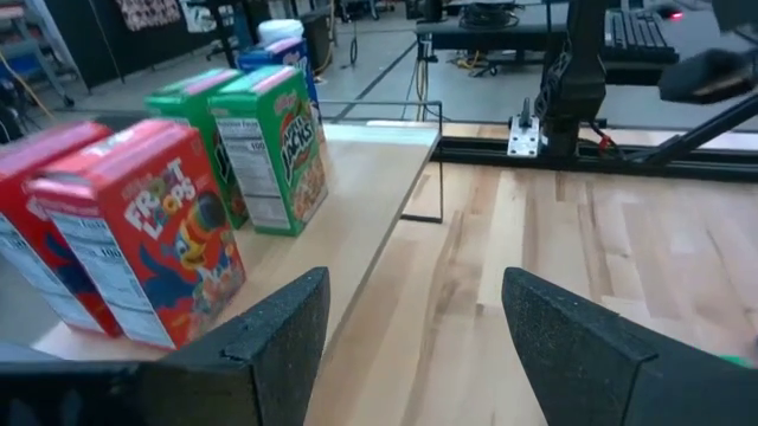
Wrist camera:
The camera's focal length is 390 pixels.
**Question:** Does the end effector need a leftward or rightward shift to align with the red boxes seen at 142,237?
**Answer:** left

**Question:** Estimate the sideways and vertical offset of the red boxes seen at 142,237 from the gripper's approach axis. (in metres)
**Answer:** left: 0.131 and down: 0.020

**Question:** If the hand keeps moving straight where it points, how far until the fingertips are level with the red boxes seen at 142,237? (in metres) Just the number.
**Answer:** 0.080

